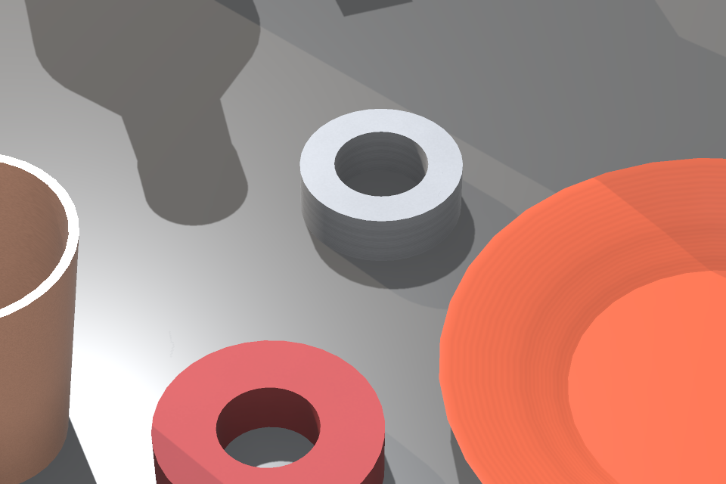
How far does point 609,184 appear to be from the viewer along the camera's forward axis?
79.7 centimetres

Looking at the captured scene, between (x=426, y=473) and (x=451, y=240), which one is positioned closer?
(x=426, y=473)

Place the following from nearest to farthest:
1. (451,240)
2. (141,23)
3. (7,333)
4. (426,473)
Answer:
(7,333) < (426,473) < (451,240) < (141,23)

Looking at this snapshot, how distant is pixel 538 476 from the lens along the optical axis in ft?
2.337

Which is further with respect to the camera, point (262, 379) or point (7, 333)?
point (262, 379)

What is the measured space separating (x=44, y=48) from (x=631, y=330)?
0.826ft

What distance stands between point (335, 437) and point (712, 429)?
0.120 metres

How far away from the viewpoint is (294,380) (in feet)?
2.397

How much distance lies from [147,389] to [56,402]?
48mm

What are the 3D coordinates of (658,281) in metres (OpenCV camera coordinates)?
(0.098, 0.013, 0.781)

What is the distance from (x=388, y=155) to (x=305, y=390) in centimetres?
12.1

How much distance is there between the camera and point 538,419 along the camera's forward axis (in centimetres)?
73.3

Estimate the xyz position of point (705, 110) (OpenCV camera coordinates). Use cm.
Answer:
(12.3, -4.7, 84.6)

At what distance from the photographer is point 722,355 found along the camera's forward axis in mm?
758

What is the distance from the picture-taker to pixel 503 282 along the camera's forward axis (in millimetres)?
767

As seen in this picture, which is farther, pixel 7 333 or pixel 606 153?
pixel 606 153

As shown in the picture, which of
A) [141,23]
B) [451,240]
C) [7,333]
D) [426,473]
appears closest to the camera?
[7,333]

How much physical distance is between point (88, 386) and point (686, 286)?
0.200 metres

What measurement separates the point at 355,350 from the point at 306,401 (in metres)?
0.044

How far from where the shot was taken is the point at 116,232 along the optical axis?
803 mm

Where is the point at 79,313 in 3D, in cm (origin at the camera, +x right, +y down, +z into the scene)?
(-9.4, 2.4, 77.6)

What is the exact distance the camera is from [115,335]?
0.770 metres

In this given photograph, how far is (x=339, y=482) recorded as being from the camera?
2.304ft
